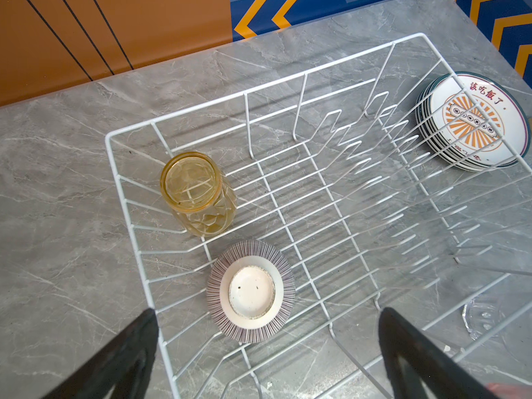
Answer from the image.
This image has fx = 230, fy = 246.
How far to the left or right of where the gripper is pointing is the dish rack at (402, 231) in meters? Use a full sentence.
Lining my fingers up with the dish rack takes a sideways move of 0.21 meters to the right.
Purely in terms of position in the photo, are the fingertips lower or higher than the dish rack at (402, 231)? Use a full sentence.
In the photo, the fingertips appear lower than the dish rack at (402, 231).
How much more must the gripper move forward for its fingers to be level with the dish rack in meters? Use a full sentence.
Ignoring sideways offset, the dish rack is ahead of the fingertips along the approach axis by 0.23 meters.
